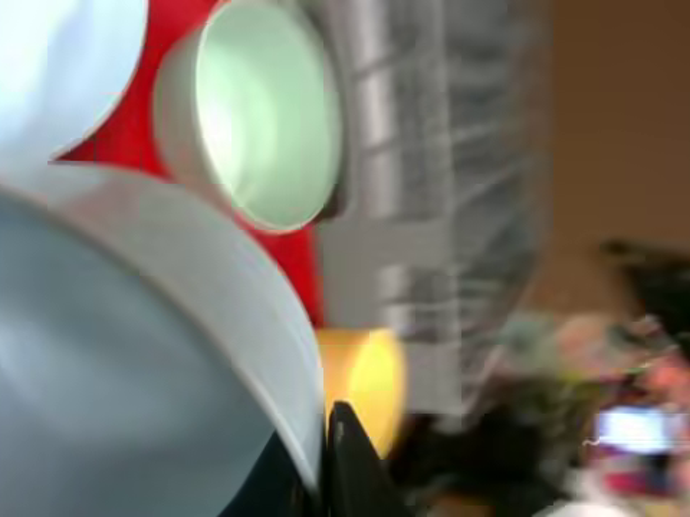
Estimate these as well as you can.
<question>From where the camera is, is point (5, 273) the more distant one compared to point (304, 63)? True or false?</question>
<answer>False.</answer>
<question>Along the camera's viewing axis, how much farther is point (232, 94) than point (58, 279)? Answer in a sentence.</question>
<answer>The depth of point (232, 94) minus the depth of point (58, 279) comes out to 16.6 centimeters.</answer>
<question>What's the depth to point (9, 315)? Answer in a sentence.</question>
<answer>As far as I can tell, point (9, 315) is 12.3 centimeters from the camera.</answer>
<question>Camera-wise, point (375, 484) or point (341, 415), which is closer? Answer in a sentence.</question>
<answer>Between point (341, 415) and point (375, 484), the nearer to the camera turns out to be point (375, 484).</answer>
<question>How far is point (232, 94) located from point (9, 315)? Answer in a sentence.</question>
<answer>Measured in 3D, the distance from point (232, 94) to point (9, 315) is 20.5 centimeters.</answer>
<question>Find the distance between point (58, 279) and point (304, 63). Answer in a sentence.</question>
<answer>The vector from point (58, 279) to point (304, 63) has a length of 21.1 centimeters.</answer>
